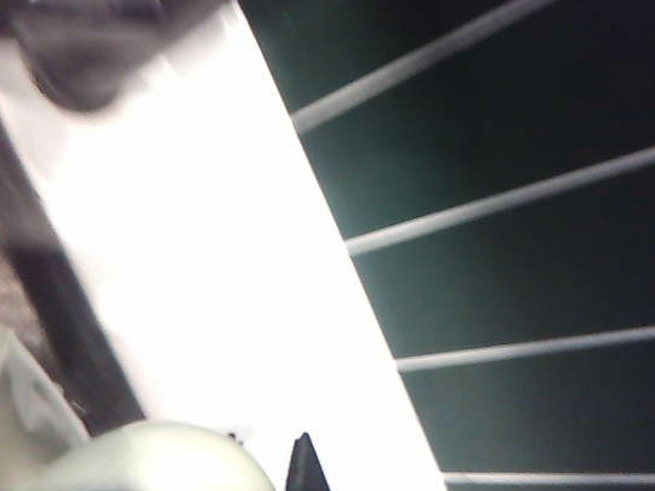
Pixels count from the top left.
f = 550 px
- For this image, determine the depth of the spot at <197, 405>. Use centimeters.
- 28.1 centimeters.
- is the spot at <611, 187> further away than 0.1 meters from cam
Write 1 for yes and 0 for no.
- 1
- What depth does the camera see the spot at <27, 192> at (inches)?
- I'd say 9.4 inches.
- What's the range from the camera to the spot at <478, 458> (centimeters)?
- I'd say 31.4 centimeters.
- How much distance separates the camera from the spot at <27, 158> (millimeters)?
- 245 millimeters or so.
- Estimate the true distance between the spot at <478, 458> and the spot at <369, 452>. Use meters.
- Somewhere around 0.064 meters.
